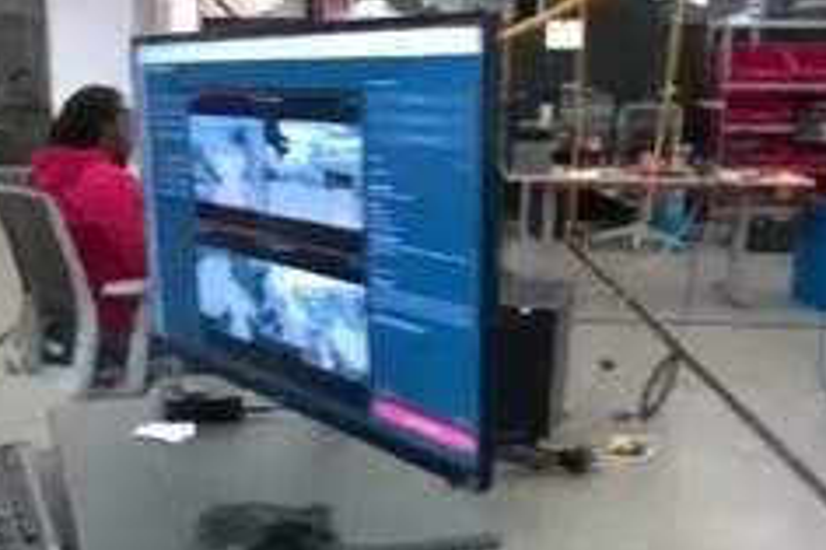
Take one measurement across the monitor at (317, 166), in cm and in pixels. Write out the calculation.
Physical size ~ 41.7 cm
Edge pixels: (311, 25), (330, 424)
Apparent size = sqrt((330 - 311)**2 + (424 - 25)**2) = 399 px
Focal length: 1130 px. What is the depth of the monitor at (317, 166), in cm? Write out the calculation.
Depth = focal length * physical size / apparent size = 1130 * 41.7 / 399 = 118.1 cm
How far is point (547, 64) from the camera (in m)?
6.038
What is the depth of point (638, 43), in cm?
600.0
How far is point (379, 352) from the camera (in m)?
1.144
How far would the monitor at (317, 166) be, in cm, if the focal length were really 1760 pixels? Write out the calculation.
Depth = focal length * physical size / apparent size = 1760 * 41.7 / 399 = 183.9 cm
